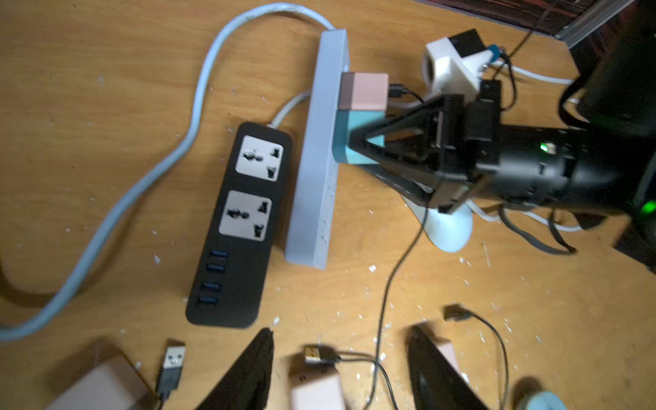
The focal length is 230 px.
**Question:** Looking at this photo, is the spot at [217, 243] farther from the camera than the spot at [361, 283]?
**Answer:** no

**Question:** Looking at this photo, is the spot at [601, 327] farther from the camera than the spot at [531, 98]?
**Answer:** no

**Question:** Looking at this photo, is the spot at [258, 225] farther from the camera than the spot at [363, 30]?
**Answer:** no

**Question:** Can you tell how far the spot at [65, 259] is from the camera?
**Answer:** 168 millimetres

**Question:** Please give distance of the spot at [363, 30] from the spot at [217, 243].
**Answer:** 322 millimetres

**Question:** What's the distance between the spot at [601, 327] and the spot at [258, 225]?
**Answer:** 475 millimetres

